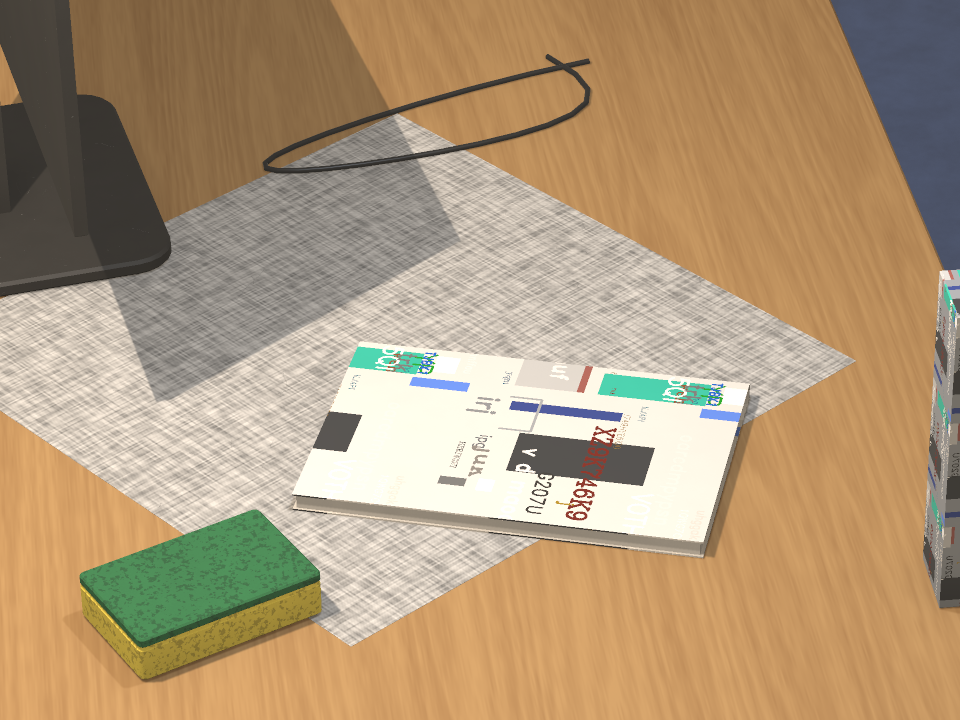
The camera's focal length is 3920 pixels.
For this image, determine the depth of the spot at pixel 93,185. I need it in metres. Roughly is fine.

2.5 metres.

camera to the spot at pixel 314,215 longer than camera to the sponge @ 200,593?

Yes.

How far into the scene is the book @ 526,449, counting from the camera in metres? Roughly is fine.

2.2 metres.

